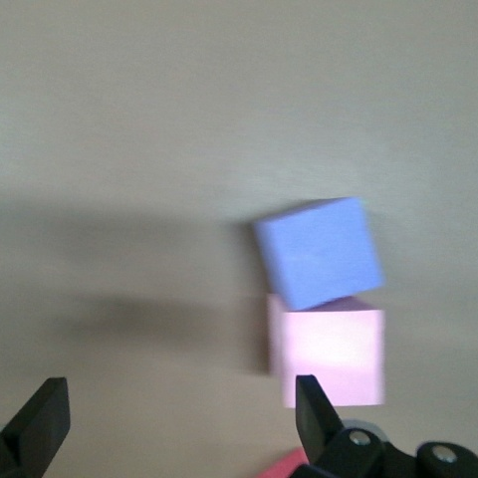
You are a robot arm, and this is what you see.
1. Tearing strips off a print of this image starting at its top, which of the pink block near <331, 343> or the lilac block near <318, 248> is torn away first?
The lilac block.
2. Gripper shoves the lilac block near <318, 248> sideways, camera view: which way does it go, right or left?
Right.
